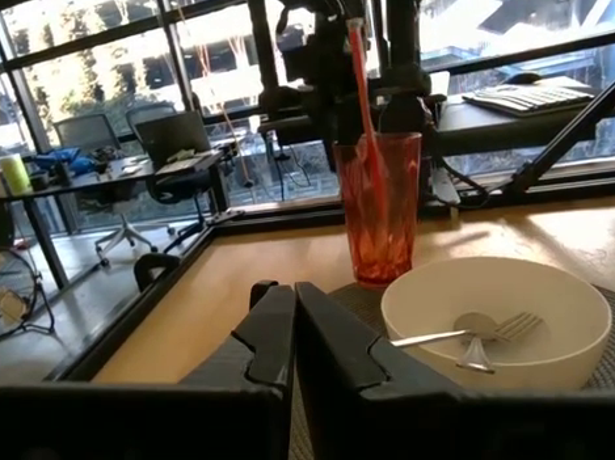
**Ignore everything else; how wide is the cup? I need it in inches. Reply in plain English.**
I'd put it at 3.0 inches.

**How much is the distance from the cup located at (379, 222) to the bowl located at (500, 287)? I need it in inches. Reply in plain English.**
Roughly 5.3 inches.

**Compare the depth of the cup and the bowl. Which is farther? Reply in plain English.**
That's the cup.

